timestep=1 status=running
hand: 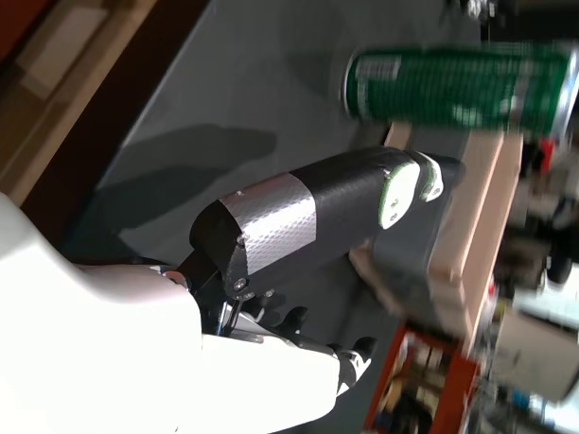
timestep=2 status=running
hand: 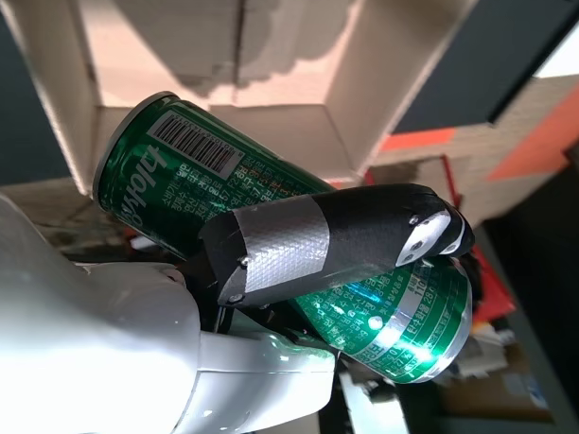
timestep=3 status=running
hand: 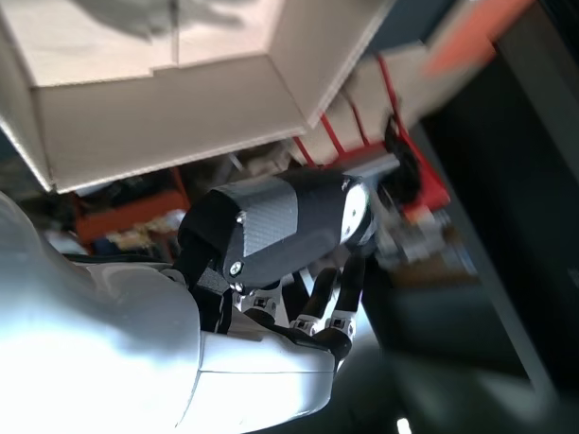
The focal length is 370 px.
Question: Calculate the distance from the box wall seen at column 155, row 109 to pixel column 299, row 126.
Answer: approx 5.1 in

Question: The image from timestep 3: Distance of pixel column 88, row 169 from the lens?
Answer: Around 11.2 in.

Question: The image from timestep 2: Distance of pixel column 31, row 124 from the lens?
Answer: 12.6 in or so.

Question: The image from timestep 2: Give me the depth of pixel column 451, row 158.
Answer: It's roughly 83.1 in from the lens.

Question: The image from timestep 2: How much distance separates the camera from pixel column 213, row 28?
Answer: 10.9 in, roughly.

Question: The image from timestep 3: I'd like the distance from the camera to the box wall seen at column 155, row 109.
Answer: 12.5 in from the camera.

